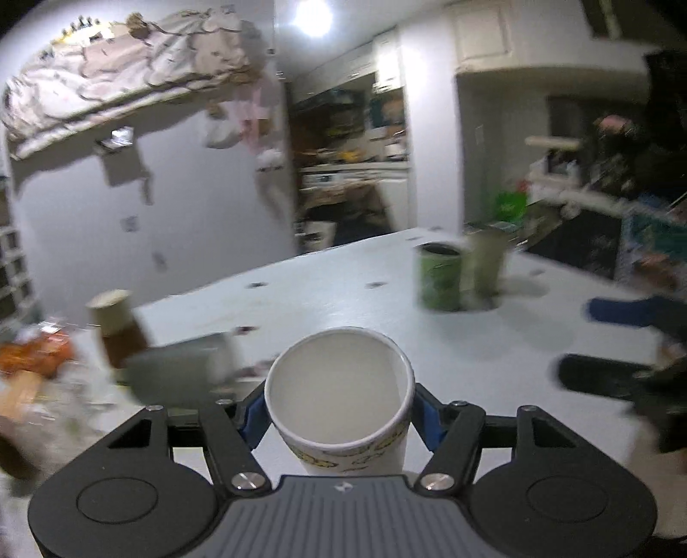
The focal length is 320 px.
Q: Is the white table seen at (x=494, y=343) more than 20 cm from where the picture was taken? Write 1 for yes and 0 for no.
A: 1
